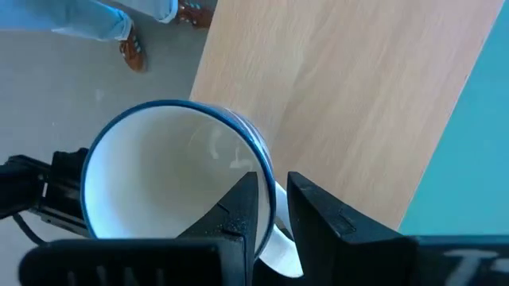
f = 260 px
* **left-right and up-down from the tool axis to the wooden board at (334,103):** Right by 54mm / up by 13mm
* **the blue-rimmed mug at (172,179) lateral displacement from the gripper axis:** Left by 55mm
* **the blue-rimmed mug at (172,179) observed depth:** 143mm
